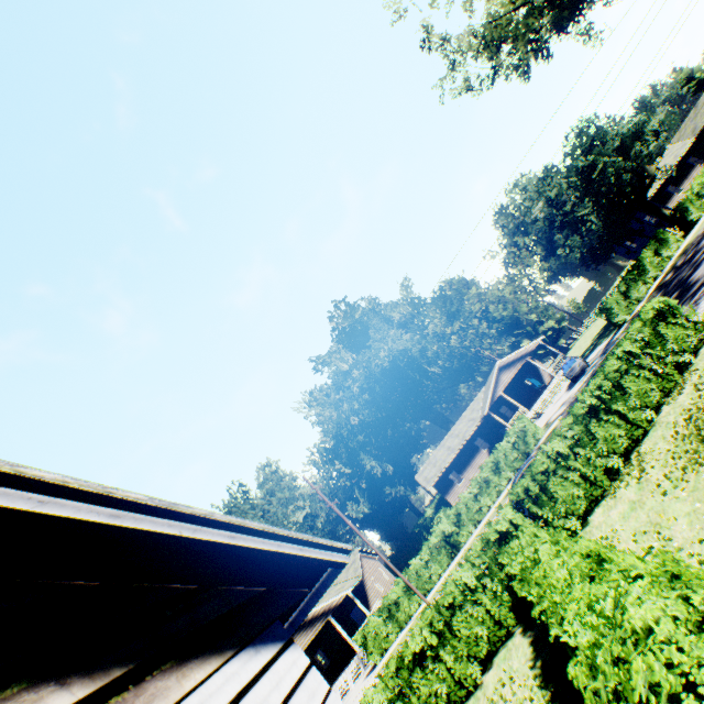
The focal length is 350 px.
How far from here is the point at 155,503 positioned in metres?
2.38

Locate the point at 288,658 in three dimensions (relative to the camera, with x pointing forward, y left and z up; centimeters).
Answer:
(300, 54, -261)

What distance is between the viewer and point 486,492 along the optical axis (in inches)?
1046

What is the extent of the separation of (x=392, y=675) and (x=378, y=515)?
49274 millimetres

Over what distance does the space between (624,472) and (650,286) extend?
26709 mm

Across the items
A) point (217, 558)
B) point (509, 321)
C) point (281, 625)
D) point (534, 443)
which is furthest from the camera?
point (509, 321)

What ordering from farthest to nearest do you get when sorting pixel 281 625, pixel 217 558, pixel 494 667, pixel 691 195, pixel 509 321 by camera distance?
pixel 509 321, pixel 691 195, pixel 494 667, pixel 281 625, pixel 217 558

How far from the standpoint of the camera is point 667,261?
30.0 meters

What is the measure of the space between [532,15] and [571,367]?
82.0ft

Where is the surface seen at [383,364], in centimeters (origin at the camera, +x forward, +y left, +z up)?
(5662, -504, -203)

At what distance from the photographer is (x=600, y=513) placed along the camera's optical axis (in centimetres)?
1052

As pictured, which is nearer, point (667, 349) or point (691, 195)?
point (667, 349)

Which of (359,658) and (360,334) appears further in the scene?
(360,334)

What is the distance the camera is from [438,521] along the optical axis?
28984 mm

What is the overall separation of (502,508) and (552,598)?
788cm

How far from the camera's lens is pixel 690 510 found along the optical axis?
7.03 meters

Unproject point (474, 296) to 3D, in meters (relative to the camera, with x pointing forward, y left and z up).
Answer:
(66.38, -23.13, 10.47)

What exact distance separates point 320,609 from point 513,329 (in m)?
54.2

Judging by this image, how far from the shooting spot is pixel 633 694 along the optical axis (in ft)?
7.91

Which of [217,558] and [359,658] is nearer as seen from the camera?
[217,558]

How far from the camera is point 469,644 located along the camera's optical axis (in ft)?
33.5

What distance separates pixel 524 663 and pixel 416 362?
156 ft

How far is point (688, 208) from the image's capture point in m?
31.0
